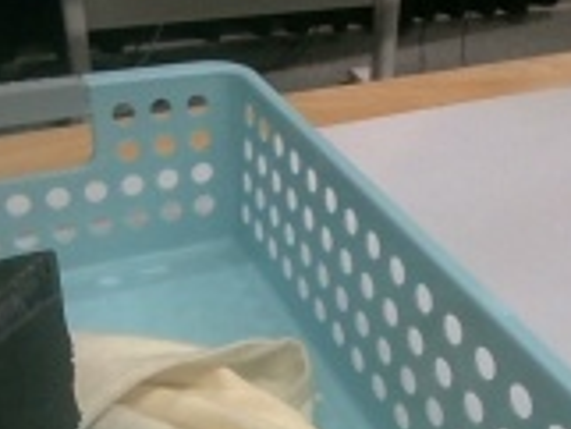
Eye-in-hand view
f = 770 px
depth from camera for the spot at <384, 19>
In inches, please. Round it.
The spot at <384, 19> lies at roughly 79 inches from the camera.
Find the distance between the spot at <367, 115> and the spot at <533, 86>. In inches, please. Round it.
The Euclidean distance from the spot at <367, 115> to the spot at <533, 86> measures 6 inches.
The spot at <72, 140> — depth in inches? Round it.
The spot at <72, 140> is at a depth of 20 inches.
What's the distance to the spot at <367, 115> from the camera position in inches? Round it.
The spot at <367, 115> appears at a camera distance of 21 inches.
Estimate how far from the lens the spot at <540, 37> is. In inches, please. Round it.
The spot at <540, 37> sits 102 inches from the camera.
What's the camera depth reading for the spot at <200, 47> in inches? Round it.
The distance between the lens and the spot at <200, 47> is 90 inches.
